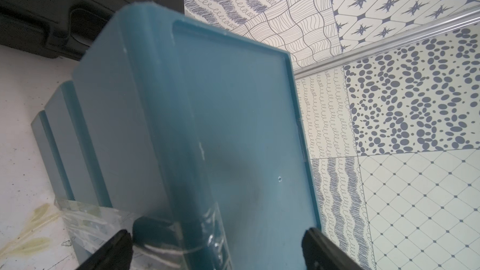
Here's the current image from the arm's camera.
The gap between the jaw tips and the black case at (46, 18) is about 23.4 centimetres.
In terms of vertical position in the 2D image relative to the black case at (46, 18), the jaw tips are further down.
